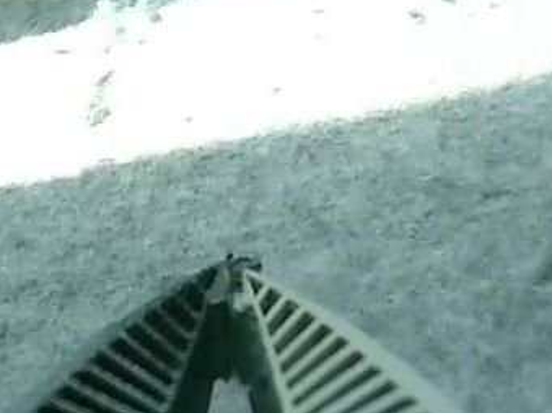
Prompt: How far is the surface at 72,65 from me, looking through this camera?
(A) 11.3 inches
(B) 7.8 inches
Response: A

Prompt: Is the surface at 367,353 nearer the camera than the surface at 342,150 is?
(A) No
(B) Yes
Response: B

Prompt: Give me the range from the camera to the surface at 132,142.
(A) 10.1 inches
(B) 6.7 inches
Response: A

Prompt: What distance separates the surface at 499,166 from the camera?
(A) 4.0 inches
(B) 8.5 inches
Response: B

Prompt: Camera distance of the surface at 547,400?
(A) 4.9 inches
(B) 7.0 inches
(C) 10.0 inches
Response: B

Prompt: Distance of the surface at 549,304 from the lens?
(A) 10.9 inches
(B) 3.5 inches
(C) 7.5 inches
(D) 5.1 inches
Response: C

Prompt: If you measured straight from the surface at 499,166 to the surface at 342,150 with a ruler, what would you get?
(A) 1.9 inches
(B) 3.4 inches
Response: A

